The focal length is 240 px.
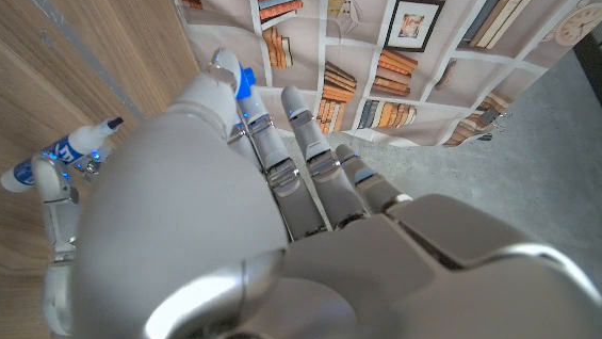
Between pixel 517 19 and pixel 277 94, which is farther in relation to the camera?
pixel 277 94

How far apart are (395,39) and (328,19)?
0.536 feet

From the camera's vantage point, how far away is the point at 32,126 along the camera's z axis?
288mm

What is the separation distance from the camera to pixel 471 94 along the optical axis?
701 mm

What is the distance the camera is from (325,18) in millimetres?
550

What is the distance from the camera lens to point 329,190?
0.396ft

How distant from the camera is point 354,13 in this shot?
0.533 m

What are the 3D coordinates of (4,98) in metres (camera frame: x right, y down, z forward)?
(-0.357, -0.078, 0.257)

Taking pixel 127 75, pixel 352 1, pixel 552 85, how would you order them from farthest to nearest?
pixel 552 85 → pixel 352 1 → pixel 127 75

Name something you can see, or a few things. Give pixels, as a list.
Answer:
- small blue pen cap (247, 80)

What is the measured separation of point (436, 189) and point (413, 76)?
0.443 metres

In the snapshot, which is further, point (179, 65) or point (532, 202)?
point (532, 202)

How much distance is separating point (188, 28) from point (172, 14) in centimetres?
6.3

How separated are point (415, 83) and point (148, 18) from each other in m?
0.664

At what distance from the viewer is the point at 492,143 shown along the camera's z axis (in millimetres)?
1020

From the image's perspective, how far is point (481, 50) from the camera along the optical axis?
1.921ft

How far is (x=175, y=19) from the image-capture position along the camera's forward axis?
54.2cm

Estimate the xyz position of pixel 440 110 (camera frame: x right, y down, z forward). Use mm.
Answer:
(419, -164, 763)
